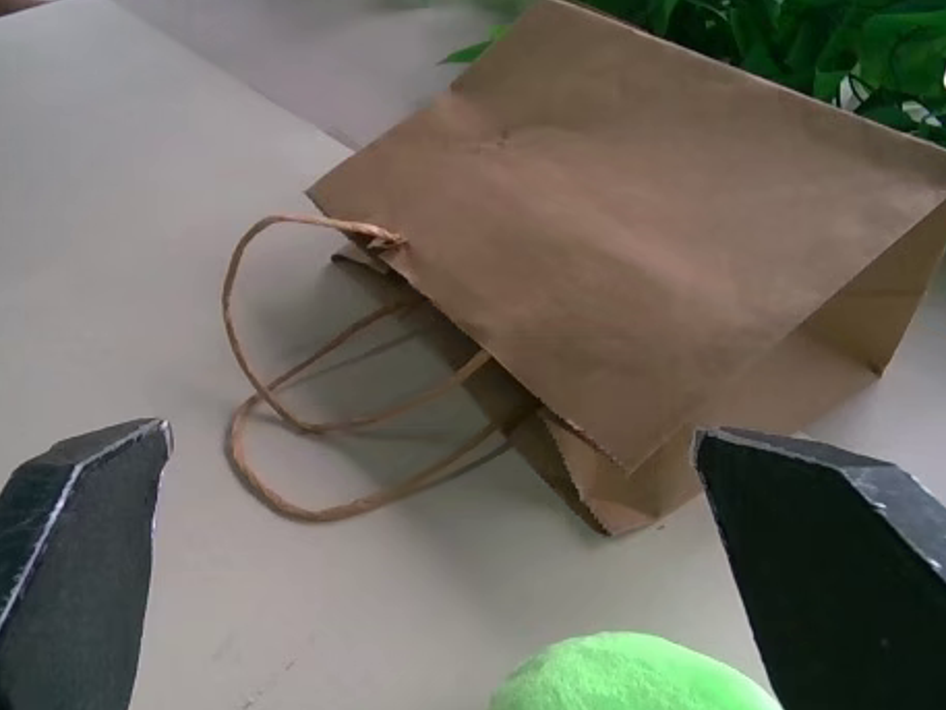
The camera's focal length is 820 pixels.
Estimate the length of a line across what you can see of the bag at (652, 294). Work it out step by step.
Real size ≈ 23.6 cm
Edge pixels: (335, 170), (869, 380)
Apparent size = √((869 − 335)² + (380 − 170)²) = 574 px
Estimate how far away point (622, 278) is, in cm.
27.5
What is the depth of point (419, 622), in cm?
25.8
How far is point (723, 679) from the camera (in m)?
0.182
